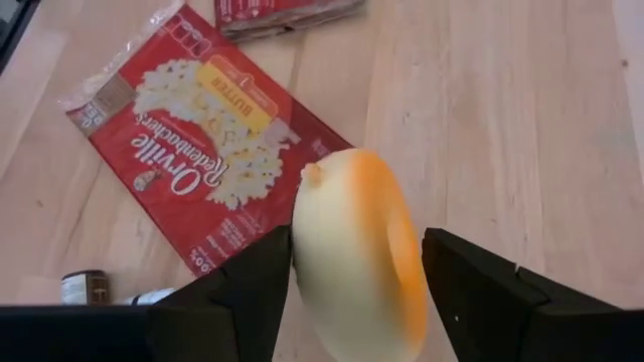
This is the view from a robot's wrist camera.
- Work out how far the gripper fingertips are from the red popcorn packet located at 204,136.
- approx 11.8 cm
